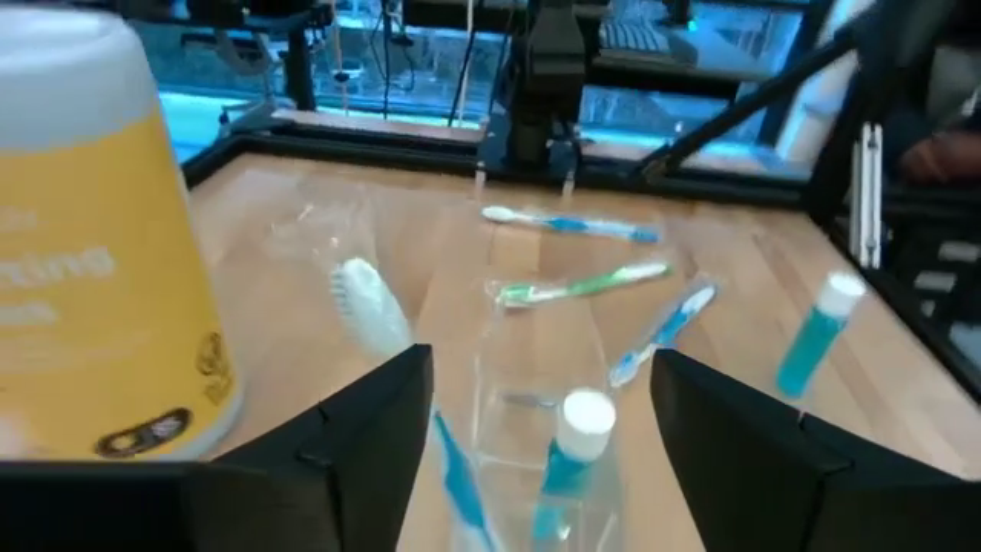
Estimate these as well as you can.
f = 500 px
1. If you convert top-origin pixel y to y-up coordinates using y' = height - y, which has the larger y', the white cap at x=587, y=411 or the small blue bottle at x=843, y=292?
the small blue bottle
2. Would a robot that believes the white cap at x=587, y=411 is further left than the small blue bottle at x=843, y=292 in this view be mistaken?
no
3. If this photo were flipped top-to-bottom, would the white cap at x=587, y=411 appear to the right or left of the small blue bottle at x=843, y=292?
left
